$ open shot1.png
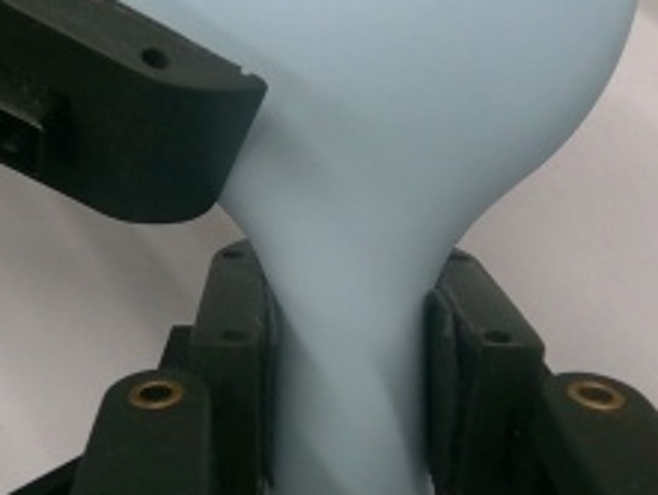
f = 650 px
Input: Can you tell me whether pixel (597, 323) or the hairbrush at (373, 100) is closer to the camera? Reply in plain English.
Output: The closer one is the hairbrush at (373, 100).
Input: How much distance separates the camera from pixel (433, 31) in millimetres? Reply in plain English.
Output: Approximately 77 millimetres.
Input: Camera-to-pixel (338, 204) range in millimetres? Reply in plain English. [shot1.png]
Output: 85 millimetres or so.
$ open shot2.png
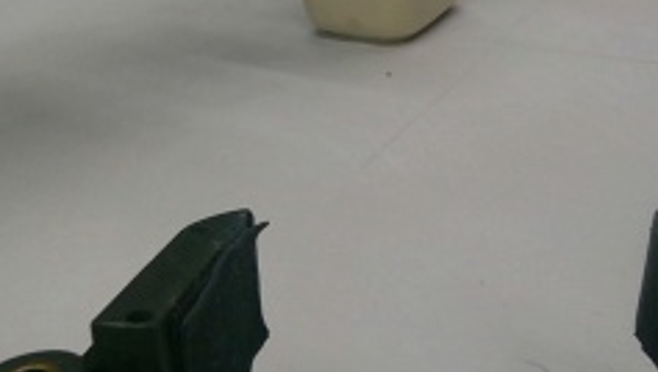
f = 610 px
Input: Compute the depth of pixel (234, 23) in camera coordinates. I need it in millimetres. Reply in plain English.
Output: Approximately 424 millimetres.
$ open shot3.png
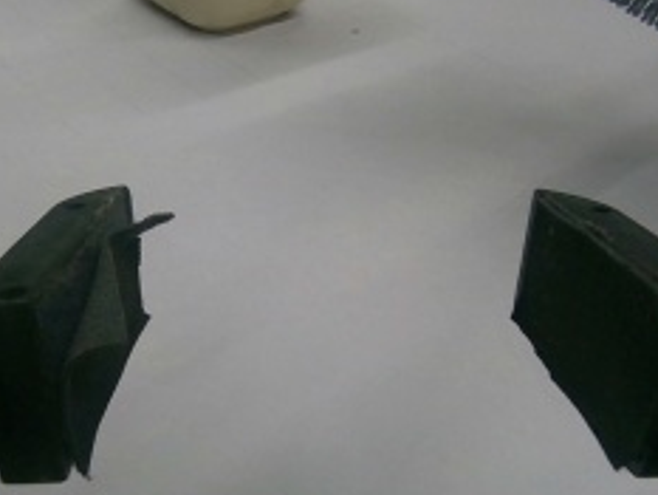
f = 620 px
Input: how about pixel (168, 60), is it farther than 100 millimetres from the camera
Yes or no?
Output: Yes.
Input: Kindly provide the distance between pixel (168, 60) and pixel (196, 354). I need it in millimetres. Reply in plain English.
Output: They're about 181 millimetres apart.
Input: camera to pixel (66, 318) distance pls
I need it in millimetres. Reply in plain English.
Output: About 79 millimetres from the camera.
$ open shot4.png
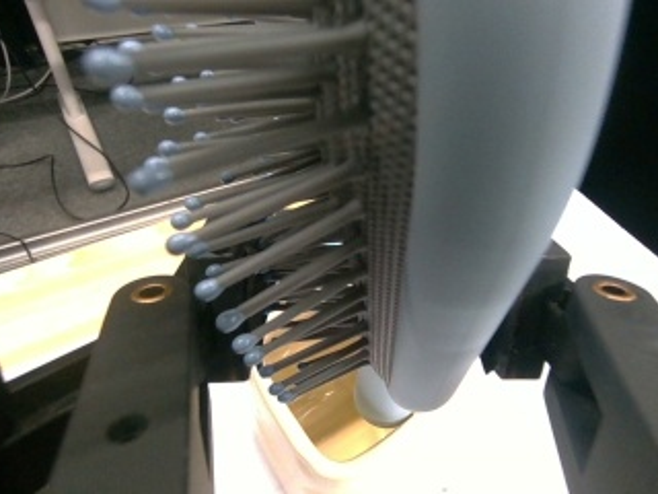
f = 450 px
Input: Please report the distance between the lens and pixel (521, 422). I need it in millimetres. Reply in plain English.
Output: About 309 millimetres.
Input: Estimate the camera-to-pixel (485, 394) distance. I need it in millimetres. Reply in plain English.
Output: 319 millimetres.
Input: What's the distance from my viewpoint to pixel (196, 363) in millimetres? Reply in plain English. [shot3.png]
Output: Close to 169 millimetres.
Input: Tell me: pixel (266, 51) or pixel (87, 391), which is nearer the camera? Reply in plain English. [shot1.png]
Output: Closer: pixel (266, 51)
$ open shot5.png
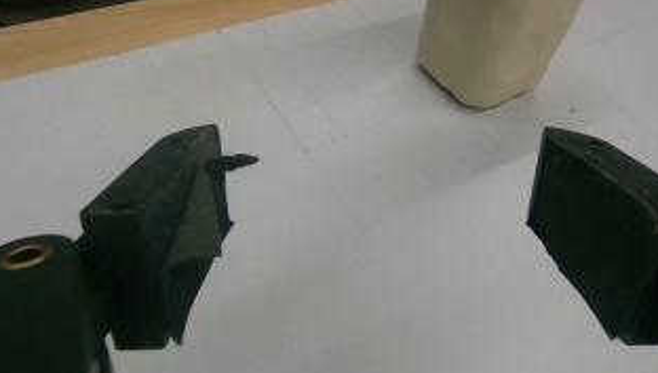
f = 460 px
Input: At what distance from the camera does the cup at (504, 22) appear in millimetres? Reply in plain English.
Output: It's roughly 270 millimetres from the lens.
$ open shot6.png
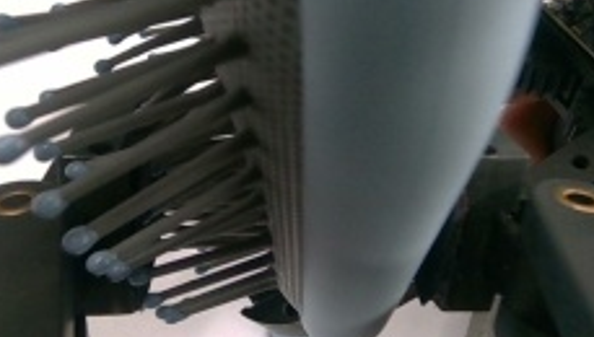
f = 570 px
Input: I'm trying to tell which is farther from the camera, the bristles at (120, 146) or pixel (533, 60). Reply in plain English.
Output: Pixel (533, 60) sits farther back.
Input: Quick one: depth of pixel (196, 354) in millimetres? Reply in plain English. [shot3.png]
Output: The camera is 171 millimetres from pixel (196, 354).
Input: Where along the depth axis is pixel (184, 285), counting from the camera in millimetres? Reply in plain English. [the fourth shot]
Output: Maybe 82 millimetres.
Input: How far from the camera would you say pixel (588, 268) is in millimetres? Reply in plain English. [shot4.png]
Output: 405 millimetres.
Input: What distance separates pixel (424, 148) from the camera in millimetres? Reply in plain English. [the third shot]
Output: I'd estimate 269 millimetres.
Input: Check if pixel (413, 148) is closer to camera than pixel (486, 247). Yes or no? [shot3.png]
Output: No.
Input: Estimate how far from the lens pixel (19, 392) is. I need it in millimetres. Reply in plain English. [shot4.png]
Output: Around 67 millimetres.
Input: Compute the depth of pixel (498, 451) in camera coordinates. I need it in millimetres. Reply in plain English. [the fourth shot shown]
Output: Around 294 millimetres.
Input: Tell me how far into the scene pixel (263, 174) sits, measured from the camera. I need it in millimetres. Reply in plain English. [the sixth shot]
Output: It's 77 millimetres away.
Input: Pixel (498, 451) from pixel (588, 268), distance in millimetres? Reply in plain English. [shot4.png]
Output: Around 205 millimetres.
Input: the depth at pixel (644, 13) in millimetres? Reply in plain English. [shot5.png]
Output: About 439 millimetres.
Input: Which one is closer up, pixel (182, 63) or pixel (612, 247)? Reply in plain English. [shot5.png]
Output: Should be pixel (612, 247).
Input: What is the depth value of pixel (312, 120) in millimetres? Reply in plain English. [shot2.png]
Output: Its depth is about 296 millimetres.
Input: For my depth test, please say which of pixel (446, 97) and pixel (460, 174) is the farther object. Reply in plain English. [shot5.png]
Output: Pixel (446, 97) lies farther out.
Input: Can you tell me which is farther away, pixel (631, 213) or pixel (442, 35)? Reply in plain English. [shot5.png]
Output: That would be pixel (442, 35).
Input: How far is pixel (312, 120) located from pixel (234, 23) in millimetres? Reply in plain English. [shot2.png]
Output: ~159 millimetres
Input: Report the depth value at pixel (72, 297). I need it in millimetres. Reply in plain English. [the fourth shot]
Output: The depth is 347 millimetres.
